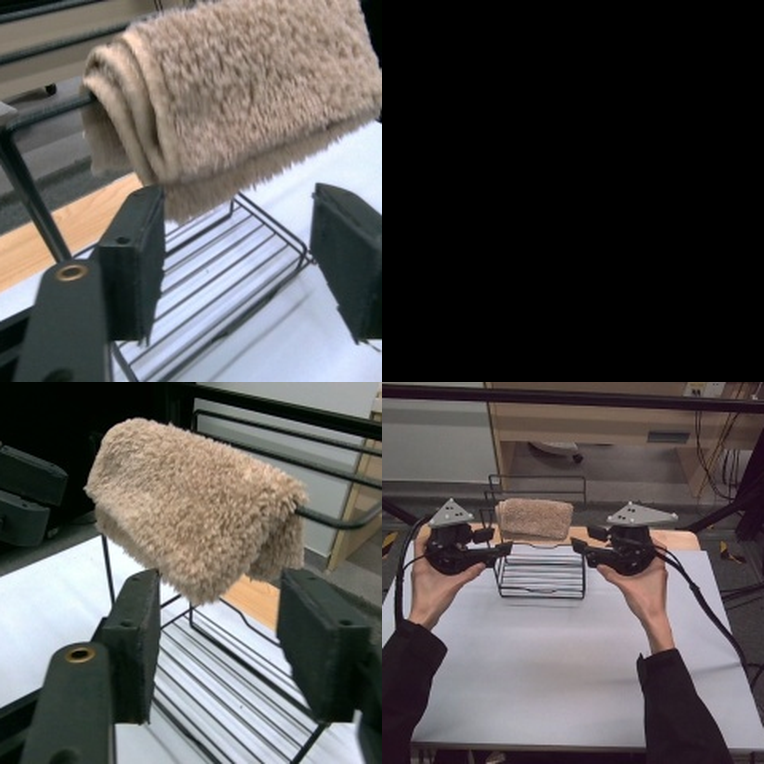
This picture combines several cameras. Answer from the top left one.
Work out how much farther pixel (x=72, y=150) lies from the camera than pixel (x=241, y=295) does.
4.0 feet, approximately.
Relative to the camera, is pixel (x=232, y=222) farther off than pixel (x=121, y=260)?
Yes
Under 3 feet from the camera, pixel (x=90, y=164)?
No
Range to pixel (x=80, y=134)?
5.4 feet from the camera.
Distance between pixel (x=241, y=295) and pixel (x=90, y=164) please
I'd say 4.1 feet.
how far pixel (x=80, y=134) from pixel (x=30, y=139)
Around 0.7 feet.
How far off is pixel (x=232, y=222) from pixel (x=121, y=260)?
I'd say 1.1 feet.
